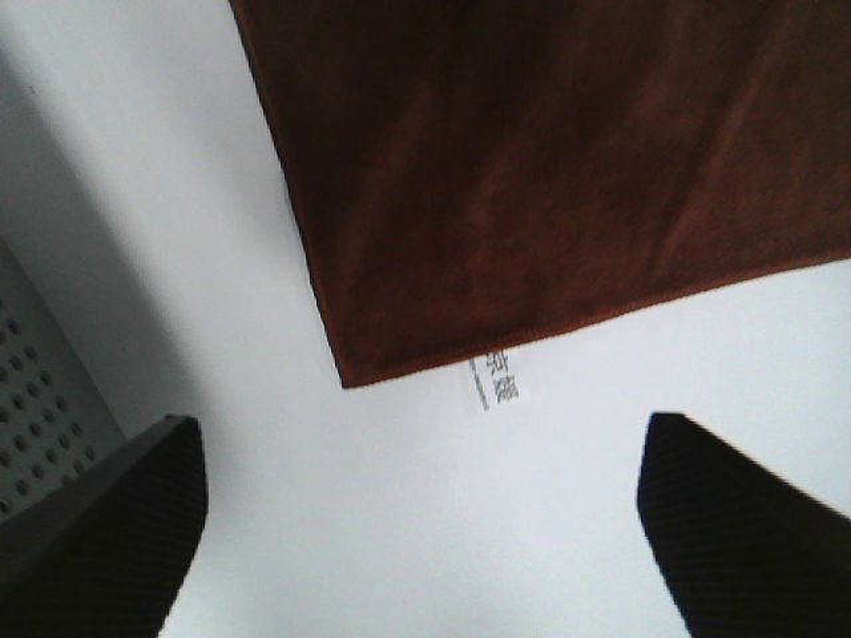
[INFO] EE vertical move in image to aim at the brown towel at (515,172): up
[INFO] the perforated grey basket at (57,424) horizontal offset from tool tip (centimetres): 12.7 left
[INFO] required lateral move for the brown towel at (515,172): right
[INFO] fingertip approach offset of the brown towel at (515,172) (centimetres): 16.3
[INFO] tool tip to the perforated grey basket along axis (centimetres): 10.1
